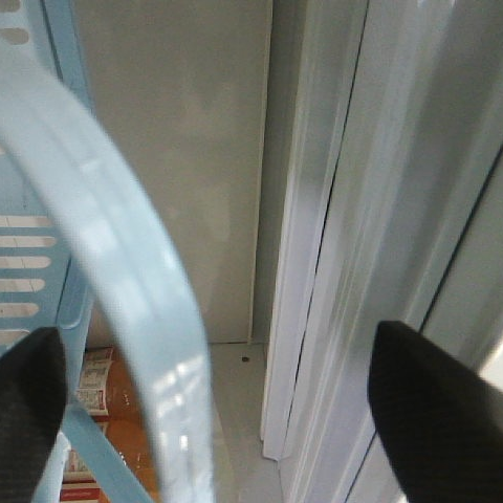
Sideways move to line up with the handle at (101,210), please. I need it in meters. left: 0.018 meters
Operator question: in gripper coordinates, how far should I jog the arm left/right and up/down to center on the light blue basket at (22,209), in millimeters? left: 121 millimeters, down: 37 millimeters
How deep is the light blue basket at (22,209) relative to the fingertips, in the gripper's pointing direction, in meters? approximately 0.216 meters
